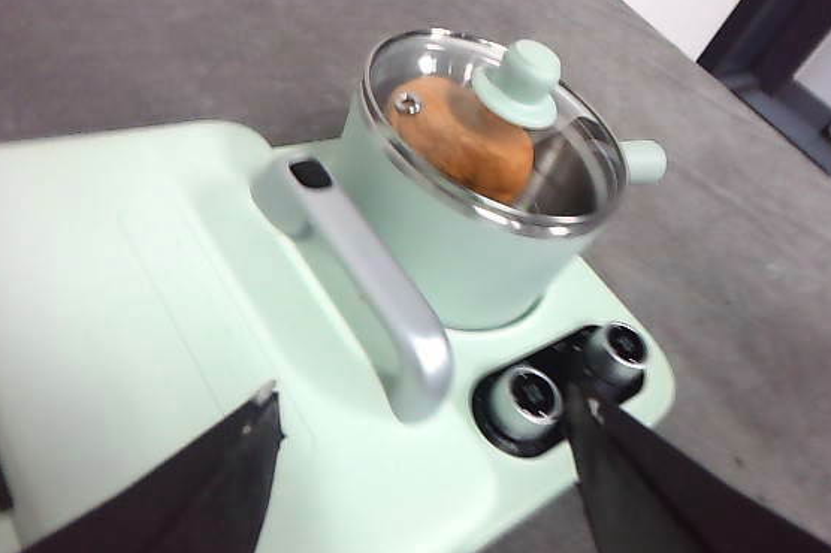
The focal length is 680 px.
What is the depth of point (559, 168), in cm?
41.9
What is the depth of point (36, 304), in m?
0.273
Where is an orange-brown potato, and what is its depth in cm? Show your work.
Location: (462, 138)
Edge pixels: (397, 88), (528, 184)
Span in the image = sqrt((528 - 397)^2 + (184 - 88)^2) = 162 px
Real span ≈ 9.0 cm
Distance from the camera = focal length * real span / span in the image = 680 * 9.0 / 162 = 37.8 cm
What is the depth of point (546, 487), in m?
0.334
